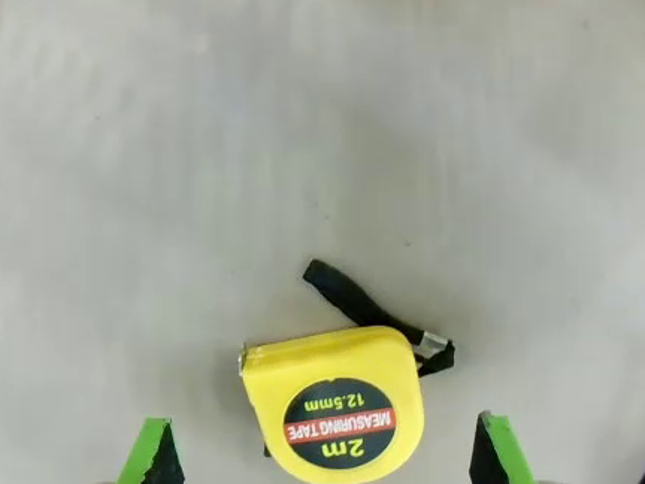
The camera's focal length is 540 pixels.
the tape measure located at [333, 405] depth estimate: 18 centimeters
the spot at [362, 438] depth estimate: 18 centimeters
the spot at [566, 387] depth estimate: 20 centimeters
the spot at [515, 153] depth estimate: 18 centimeters
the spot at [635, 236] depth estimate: 19 centimeters
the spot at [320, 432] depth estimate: 18 centimeters
